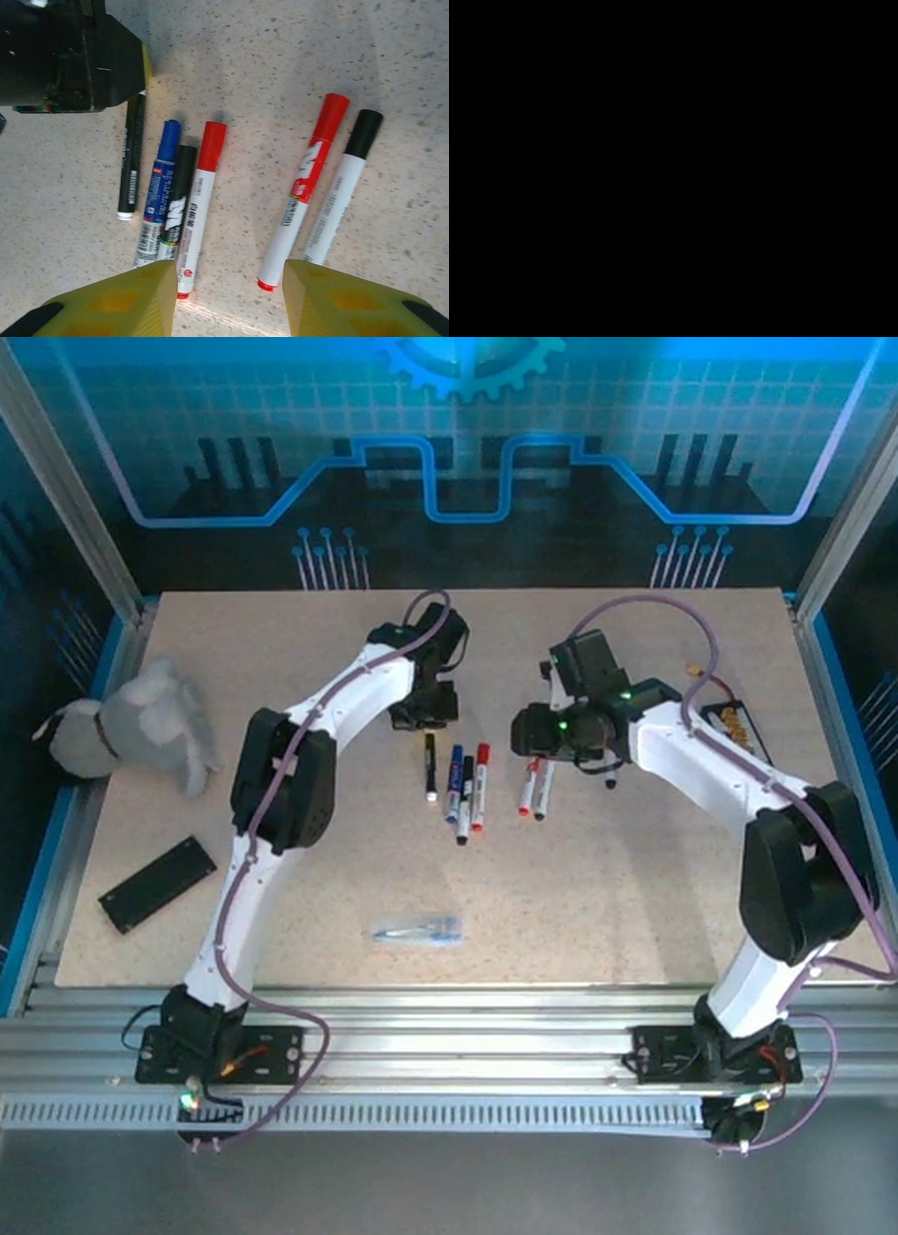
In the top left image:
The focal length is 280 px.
The physical width of the red-capped white pen at (201, 204) comes out to 0.6 inches.
Between the blue pen at (158, 190) and the black-capped white pen at (342, 193), the one closer to the camera is the black-capped white pen.
Measured from the camera, the closer of the thin black pen at (131, 161) and the red pen at (307, 188) is the red pen.
The camera sees the red-capped white pen at (201, 204) at a depth of 8.4 inches.
